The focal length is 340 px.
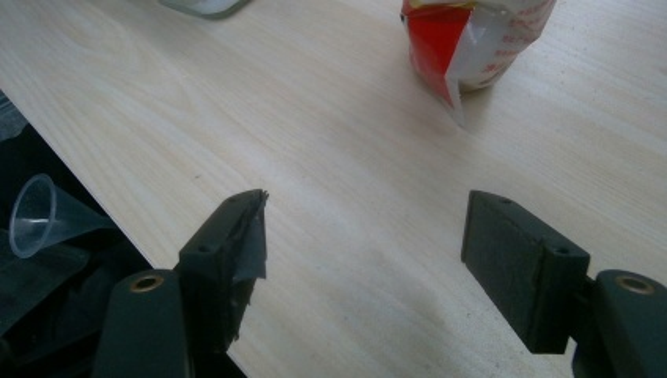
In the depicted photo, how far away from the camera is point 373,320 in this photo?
12.7 centimetres

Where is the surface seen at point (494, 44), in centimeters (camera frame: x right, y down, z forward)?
(6.4, -5.7, 13.5)

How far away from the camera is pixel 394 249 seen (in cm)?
14.1

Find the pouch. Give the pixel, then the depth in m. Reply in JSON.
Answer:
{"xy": [472, 40], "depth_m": 0.134}

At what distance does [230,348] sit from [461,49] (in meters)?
0.146

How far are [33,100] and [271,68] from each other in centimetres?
13.7

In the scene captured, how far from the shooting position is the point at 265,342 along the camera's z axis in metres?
0.125

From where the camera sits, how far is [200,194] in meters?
0.158

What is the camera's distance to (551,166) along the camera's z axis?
15.8cm

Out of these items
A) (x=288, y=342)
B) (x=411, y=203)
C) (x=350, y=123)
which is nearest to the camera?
(x=288, y=342)

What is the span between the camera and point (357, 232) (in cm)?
14.5

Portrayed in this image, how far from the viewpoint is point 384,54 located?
20.3cm

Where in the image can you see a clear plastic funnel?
(40, 213)

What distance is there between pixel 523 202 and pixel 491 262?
0.077 meters

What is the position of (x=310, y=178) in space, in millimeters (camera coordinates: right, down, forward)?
(-10, -5, 160)

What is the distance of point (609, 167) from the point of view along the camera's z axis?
0.156 meters

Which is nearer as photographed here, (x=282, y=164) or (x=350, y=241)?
(x=350, y=241)

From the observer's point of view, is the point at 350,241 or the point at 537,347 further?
the point at 350,241

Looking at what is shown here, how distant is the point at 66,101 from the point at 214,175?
110 mm
